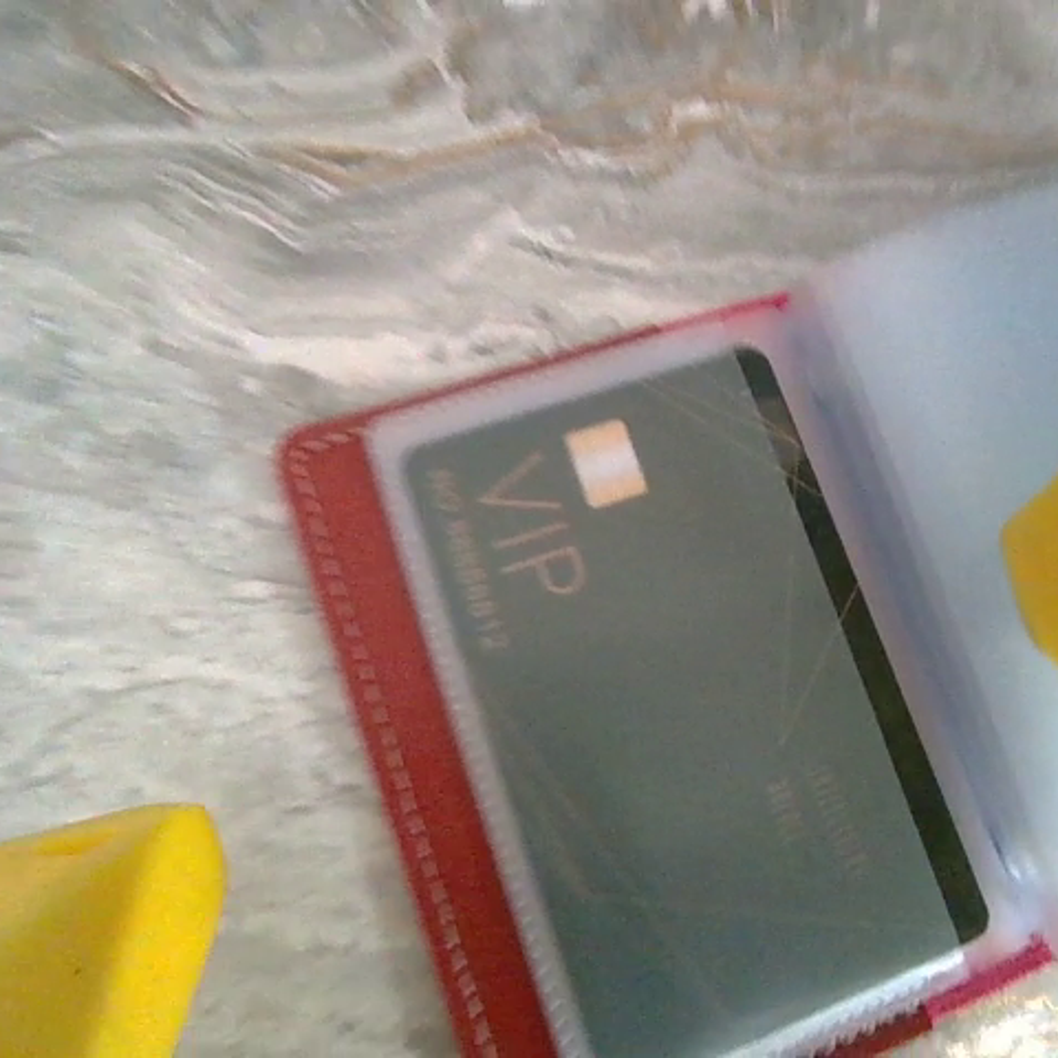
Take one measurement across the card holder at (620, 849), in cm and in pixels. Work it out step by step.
Actual span ~ 10.4 cm
Opposite edges: (746, 305), (973, 996)
Span in pixels = sqrt((973 - 746)**2 + (996 - 305)**2) = 727 px
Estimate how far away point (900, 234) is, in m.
0.140
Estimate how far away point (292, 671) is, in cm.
11.9
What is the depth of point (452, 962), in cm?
11.2
